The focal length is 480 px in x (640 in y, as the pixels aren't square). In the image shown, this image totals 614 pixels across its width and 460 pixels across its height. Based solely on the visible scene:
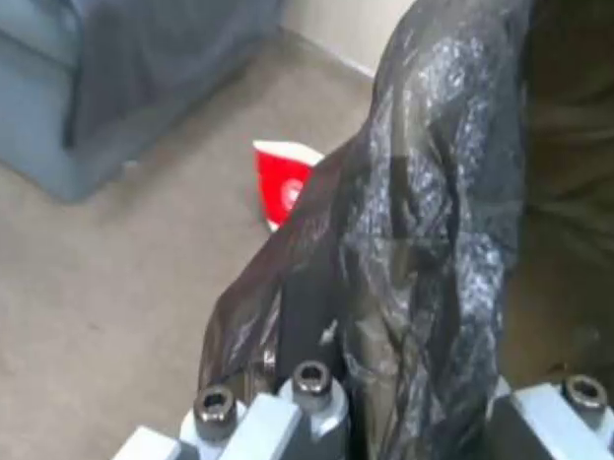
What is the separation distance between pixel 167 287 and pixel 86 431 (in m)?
0.187

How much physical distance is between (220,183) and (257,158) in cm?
10.6

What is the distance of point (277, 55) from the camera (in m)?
1.198

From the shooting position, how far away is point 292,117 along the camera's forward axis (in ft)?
3.376

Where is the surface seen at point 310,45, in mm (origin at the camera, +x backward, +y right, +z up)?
(-1292, 12, 360)

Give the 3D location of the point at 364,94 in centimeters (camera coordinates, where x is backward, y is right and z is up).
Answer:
(-121.7, 14.3, 25.0)

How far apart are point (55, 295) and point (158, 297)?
4.73 inches

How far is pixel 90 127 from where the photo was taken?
1.875 ft

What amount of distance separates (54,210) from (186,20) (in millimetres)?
269

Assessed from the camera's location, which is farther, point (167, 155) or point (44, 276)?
point (167, 155)

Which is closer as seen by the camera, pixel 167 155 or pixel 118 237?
pixel 118 237

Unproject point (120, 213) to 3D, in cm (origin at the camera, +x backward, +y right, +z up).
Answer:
(-69.8, -26.8, 1.7)

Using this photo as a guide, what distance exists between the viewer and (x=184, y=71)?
0.737m

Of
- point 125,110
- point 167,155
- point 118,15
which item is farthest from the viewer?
point 167,155

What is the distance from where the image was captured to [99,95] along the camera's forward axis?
1.838ft

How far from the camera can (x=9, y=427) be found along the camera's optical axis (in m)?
0.463

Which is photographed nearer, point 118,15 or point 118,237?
point 118,15

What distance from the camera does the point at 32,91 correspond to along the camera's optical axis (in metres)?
0.578

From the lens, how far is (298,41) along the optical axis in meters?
1.289

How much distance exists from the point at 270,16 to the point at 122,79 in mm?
438

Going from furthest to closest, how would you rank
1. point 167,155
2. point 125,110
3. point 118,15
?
point 167,155
point 125,110
point 118,15

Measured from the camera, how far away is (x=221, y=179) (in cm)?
82.1

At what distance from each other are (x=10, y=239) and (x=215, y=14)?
383mm
